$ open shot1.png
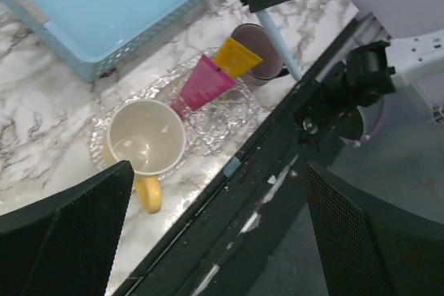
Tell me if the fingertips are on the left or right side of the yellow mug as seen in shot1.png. right
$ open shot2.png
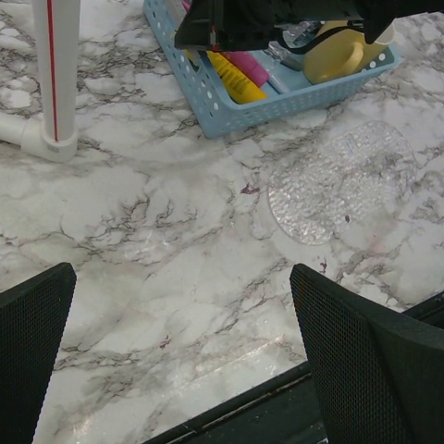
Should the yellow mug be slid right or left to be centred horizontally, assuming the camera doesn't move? left
